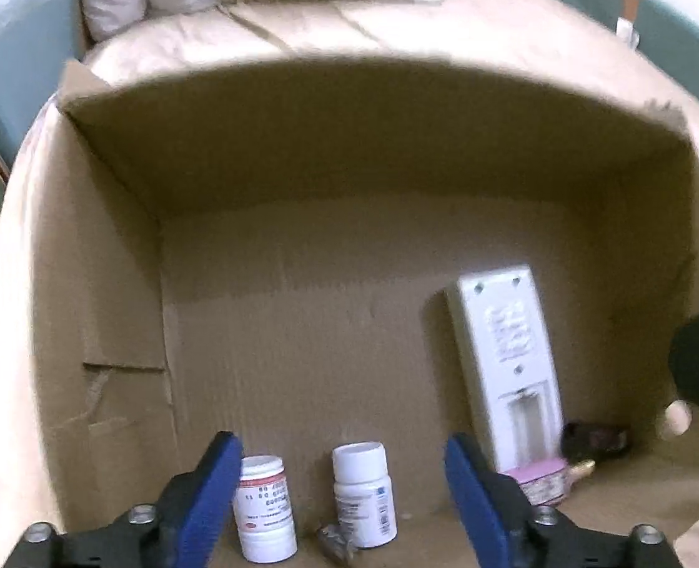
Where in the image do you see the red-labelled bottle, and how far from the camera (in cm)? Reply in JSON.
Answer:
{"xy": [265, 509], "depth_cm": 14.2}

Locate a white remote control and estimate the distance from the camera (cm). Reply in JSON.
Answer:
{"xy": [505, 361], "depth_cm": 17.4}

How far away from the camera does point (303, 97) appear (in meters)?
0.120

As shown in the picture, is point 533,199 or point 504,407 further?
point 533,199

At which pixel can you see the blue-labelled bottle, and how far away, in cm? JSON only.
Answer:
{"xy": [365, 495], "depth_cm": 14.9}

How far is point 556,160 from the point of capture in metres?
0.175

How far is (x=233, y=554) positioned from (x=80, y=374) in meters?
0.116

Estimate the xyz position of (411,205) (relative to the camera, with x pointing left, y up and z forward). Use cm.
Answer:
(-3.4, 4.4, 20.7)

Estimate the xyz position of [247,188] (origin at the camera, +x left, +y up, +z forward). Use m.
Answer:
(0.048, 0.047, 0.177)

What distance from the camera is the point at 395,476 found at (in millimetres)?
171

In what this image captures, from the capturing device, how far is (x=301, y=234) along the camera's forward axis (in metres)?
0.197

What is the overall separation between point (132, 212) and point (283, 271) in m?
0.080

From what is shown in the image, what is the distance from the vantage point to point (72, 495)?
0.074 m

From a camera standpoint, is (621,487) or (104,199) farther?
(621,487)

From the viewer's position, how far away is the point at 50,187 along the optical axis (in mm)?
88

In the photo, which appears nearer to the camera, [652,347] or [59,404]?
[59,404]

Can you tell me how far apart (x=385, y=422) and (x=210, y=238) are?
12.8 centimetres

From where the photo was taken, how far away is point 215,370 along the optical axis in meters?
0.176

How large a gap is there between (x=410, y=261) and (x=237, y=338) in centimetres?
9.6

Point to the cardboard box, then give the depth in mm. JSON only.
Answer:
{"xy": [111, 298], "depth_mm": 125}

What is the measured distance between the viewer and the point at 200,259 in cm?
18.7

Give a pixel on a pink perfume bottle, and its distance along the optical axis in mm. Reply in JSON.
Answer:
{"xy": [545, 483], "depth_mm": 149}
